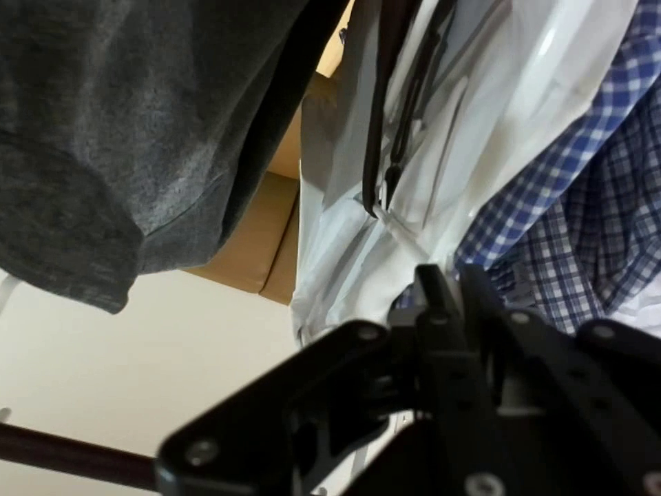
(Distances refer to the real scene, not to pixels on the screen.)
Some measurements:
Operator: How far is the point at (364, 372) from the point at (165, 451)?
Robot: 4.6 cm
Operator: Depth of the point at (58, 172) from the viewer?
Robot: 26.6 cm
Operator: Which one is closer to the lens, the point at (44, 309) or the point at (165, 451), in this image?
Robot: the point at (165, 451)
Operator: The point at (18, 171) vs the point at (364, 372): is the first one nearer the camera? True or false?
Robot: false
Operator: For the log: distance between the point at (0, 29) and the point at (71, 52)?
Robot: 2.6 cm
